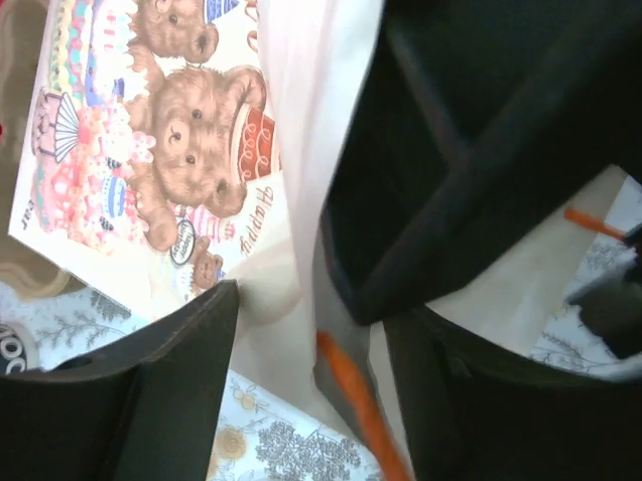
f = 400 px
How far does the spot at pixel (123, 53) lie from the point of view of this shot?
Approximately 16.6 cm
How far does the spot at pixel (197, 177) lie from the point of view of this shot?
Approximately 16.0 cm
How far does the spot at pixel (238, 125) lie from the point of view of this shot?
Approximately 15.0 cm
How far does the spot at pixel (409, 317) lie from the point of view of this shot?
Approximately 10.9 cm
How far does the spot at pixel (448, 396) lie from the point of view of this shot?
Approximately 7.5 cm
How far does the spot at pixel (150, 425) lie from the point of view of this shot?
Approximately 6.9 cm
